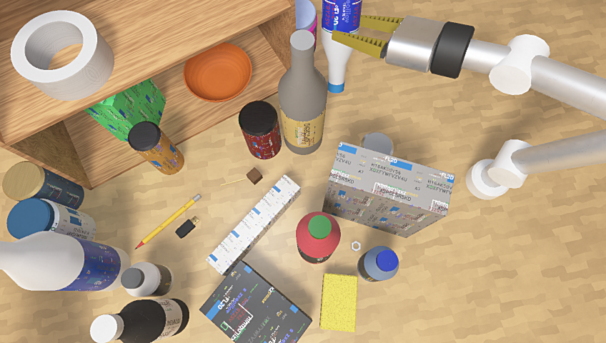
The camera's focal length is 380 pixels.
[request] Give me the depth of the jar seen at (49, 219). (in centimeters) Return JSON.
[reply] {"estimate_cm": 56.6}
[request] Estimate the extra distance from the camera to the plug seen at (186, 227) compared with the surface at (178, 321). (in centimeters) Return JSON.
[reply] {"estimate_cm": 9.5}
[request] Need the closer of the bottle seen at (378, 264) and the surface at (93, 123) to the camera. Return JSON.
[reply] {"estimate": "bottle seen at (378, 264)"}
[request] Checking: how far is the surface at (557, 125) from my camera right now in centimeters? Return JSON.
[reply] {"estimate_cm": 75.3}
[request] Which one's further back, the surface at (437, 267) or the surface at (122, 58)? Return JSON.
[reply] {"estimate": "surface at (437, 267)"}
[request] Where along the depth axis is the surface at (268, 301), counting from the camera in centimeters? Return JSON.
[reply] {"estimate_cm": 59.0}
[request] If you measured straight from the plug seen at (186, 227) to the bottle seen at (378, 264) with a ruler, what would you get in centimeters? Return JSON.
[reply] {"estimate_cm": 35.1}
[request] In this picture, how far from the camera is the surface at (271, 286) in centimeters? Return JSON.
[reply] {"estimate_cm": 59.8}
